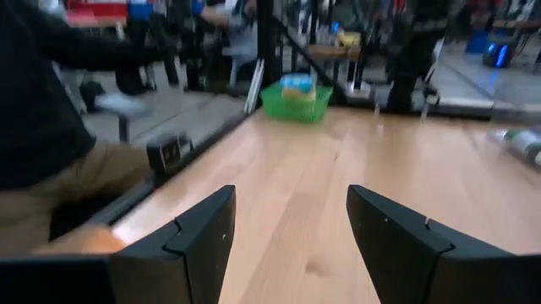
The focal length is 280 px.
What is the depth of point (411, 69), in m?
0.632
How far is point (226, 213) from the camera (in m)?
0.089
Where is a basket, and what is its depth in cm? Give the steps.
Pixel: (290, 109)
Endpoints: (263, 101), (326, 105)
Apparent size = √((326 − 263)² + (105 − 101)²) = 63 px
Real size ≈ 14.4 cm
Depth = focal length × real size ÷ apparent size = 280 × 14.4 ÷ 63 = 64.0 cm
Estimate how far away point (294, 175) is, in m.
0.425
